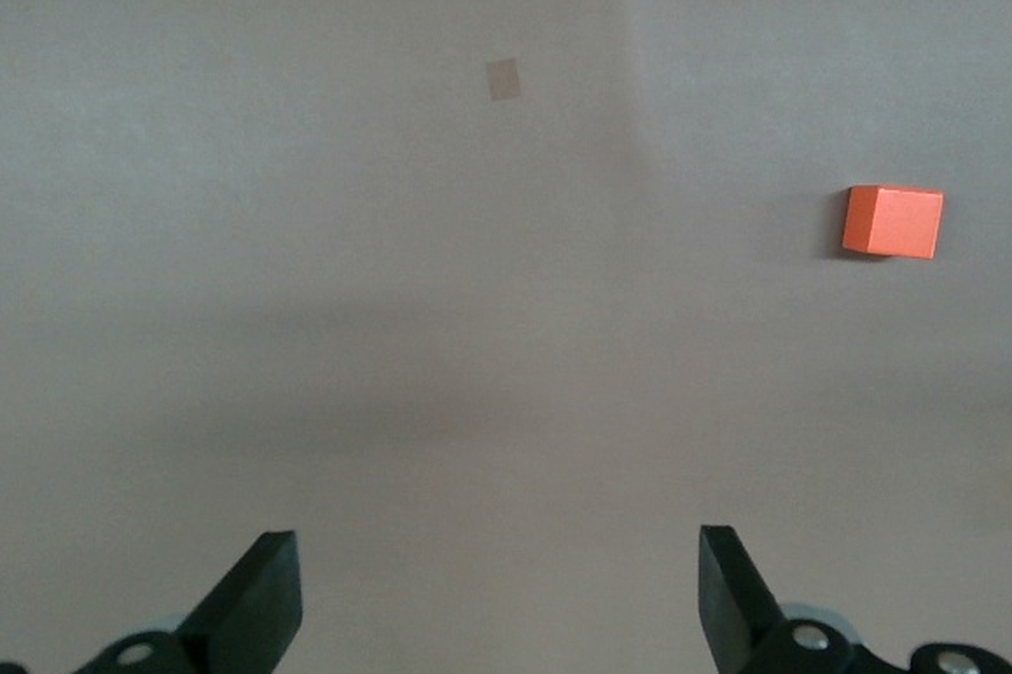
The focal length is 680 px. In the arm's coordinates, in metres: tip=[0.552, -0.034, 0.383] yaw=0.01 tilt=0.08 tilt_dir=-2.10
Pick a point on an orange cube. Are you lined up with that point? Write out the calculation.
Orange cube: pixel (892, 220)
Going straight down, the gripper lands at: (552, 288)
Offset right in the picture ≈ 0.247 m
Offset up in the picture ≈ 0.054 m
Picture right, in the arm's axes = (cos(yaw), sin(yaw)) = (cos(0.01), sin(0.01)) = (1.000, 0.010)
Picture up, in the arm's axes = (-sin(yaw), cos(yaw)) = (-0.010, 1.000)
Move = offset right × picture right + offset up × picture up = 0.247 × (1.000, 0.010) + 0.054 × (-0.010, 1.000) = (0.246, 0.056) m
Goal = tip + move = (0.552, -0.034) + (0.246, 0.056) = (0.798, 0.022) m
Distance to move = √(0.246² + 0.056²) = 0.252 m
Lined up (within 0.02 m)? 0.252 ≥ 0.02, so no
